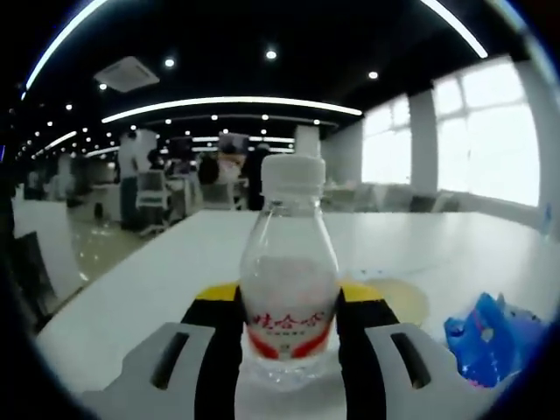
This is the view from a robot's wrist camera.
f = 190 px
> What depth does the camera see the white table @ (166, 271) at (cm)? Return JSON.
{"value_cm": 26.1}
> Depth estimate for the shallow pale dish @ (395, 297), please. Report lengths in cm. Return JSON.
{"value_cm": 12.1}
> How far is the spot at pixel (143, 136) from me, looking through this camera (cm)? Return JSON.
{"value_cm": 345.9}
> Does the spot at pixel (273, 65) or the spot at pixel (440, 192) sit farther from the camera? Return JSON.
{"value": "spot at pixel (273, 65)"}
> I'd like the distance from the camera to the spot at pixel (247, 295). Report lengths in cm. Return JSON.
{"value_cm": 8.2}
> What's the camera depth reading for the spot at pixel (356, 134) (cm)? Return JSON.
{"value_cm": 445.0}
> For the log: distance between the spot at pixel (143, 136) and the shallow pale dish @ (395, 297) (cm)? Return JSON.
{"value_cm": 537.5}
